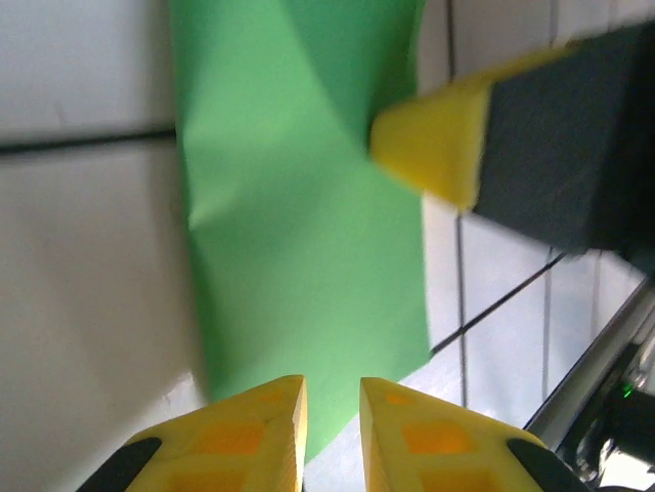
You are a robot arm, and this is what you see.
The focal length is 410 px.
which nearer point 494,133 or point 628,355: point 494,133
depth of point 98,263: 9 cm
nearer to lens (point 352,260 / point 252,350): point 252,350
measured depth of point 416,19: 14 cm
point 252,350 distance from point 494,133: 9 cm
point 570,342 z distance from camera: 30 cm
